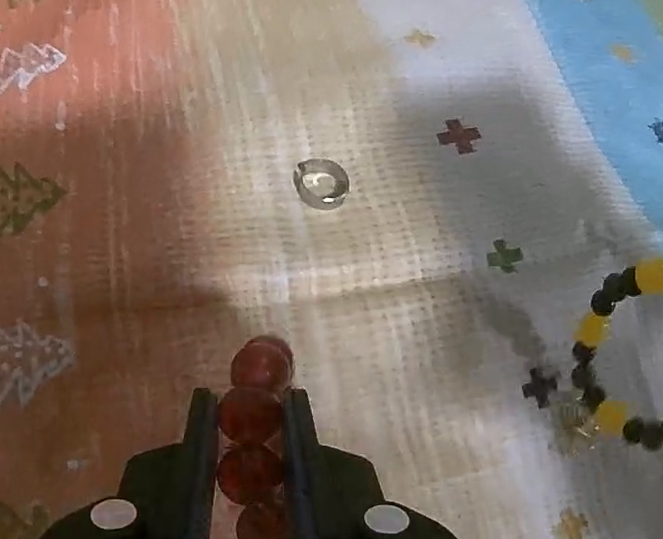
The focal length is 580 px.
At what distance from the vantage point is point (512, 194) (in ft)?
0.79

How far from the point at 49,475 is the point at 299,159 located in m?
0.15

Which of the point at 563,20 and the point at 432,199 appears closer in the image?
the point at 432,199

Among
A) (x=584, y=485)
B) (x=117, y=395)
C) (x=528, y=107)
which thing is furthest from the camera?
(x=528, y=107)

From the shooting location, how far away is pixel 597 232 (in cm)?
24.0

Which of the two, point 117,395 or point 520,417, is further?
point 520,417

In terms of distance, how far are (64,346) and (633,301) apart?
0.23 m

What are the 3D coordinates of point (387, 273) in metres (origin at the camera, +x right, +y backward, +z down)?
(0.021, -0.215, 0.001)

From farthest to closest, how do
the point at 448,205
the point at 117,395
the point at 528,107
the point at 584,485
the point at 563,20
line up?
the point at 563,20 > the point at 528,107 > the point at 448,205 > the point at 584,485 > the point at 117,395

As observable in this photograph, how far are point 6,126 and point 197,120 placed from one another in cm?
8.2

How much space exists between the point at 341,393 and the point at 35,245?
0.402 feet

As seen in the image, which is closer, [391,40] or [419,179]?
[419,179]

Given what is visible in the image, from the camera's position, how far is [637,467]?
7.97 inches

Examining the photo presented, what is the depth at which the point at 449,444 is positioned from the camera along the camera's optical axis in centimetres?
19.4

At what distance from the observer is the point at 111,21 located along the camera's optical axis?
239 millimetres

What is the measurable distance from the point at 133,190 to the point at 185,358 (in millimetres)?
69

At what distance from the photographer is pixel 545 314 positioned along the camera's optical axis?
22.1 centimetres

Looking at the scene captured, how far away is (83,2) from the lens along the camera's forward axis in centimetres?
24.1

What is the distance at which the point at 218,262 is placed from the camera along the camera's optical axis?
20.3 centimetres

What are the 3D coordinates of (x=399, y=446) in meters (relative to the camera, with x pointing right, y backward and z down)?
(0.024, -0.191, 0.061)

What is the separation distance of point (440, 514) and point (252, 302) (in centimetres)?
10.0

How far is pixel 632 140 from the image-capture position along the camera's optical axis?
0.897 ft

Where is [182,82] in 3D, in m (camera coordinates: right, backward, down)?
(-0.062, -0.232, -0.081)
